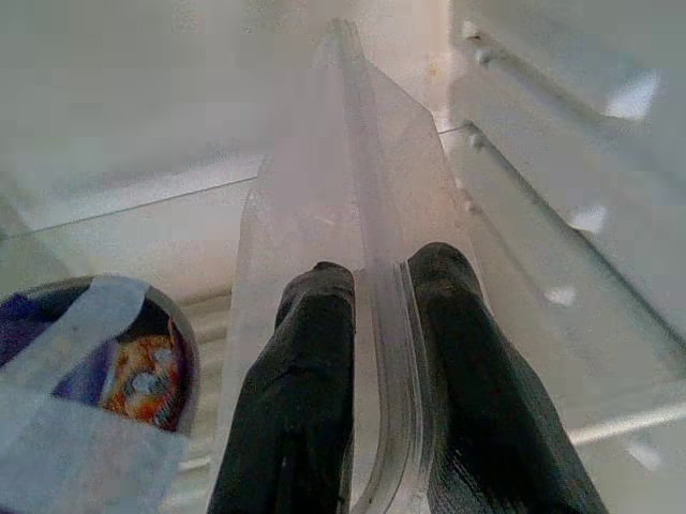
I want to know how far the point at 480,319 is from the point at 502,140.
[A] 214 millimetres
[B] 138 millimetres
[A] 214 millimetres

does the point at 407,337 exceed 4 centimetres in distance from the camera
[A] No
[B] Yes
[B] Yes

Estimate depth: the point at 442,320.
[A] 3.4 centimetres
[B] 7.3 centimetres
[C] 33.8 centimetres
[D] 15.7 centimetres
[B] 7.3 centimetres

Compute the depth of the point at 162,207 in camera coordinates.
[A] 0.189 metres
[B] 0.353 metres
[B] 0.353 metres

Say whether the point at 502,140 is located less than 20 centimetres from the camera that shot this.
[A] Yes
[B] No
[B] No

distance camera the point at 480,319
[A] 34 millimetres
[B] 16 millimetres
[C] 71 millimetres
[C] 71 millimetres

